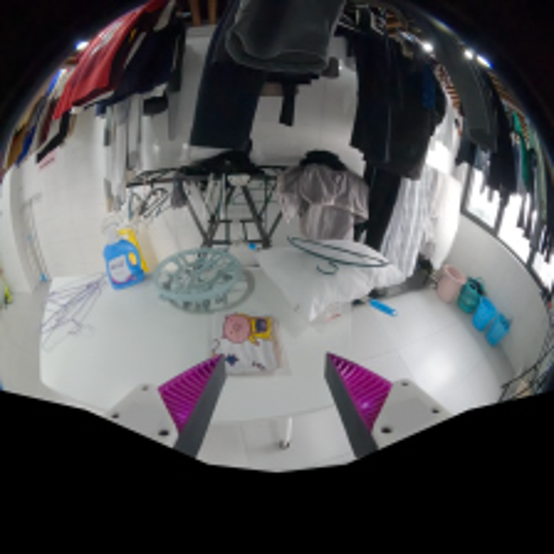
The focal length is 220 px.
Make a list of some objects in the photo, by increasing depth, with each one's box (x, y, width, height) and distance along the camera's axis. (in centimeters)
- folded printed shirt: [210, 314, 69, 59]; 55.6 cm
- blue detergent bottle: [104, 225, 39, 64]; 66.6 cm
- round plastic drying rack: [153, 247, 99, 67]; 73.2 cm
- black trousers: [354, 166, 47, 84]; 125.6 cm
- yellow bottle: [119, 228, 29, 44]; 136.7 cm
- pink bucket: [438, 265, 29, 37]; 201.1 cm

